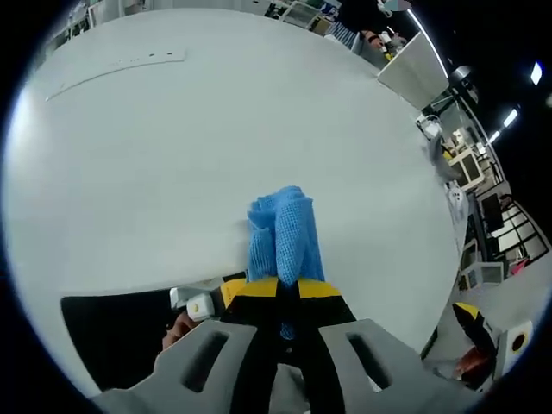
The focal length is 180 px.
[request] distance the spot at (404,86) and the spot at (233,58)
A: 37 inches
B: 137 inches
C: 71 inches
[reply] A
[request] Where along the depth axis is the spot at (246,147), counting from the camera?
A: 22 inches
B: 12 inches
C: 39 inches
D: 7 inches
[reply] D
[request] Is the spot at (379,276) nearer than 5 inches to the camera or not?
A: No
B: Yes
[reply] A
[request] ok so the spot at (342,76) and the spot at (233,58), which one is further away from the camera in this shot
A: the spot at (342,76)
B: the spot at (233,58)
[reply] A
